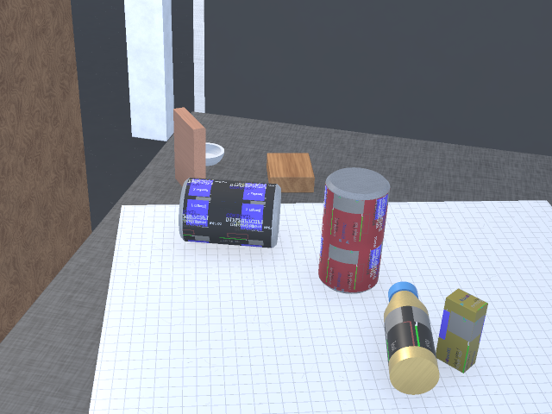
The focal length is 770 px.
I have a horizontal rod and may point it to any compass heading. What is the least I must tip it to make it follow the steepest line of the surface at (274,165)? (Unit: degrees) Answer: 0°.
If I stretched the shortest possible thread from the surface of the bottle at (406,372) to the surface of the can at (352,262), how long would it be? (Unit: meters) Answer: 0.032 metres.
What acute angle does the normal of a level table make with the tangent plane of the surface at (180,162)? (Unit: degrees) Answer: 0°.
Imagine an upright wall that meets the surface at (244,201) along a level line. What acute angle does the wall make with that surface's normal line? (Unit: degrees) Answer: 38°.
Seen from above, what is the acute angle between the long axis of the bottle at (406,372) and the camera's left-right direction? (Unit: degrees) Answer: 87°.
